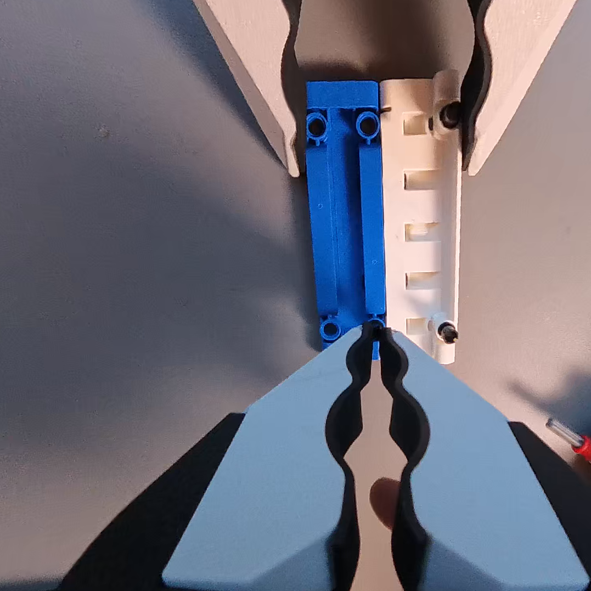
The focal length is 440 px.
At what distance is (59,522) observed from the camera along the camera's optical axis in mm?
196

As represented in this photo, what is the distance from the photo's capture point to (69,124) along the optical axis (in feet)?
0.55

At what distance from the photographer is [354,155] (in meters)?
0.15

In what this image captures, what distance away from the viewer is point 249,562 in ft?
0.20

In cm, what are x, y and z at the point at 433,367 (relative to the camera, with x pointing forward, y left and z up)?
(10.6, -3.6, -1.8)

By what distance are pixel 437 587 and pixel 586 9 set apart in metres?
0.17

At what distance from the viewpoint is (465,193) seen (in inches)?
5.96

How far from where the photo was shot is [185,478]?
0.266 ft

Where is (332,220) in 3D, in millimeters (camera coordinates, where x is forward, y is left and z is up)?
(153, -15, 23)

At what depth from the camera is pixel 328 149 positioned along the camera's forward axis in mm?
152

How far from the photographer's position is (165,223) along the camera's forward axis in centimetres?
16.9

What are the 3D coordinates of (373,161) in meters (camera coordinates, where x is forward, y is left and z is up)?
(0.146, -0.027, 0.041)

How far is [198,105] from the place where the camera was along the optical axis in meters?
0.16
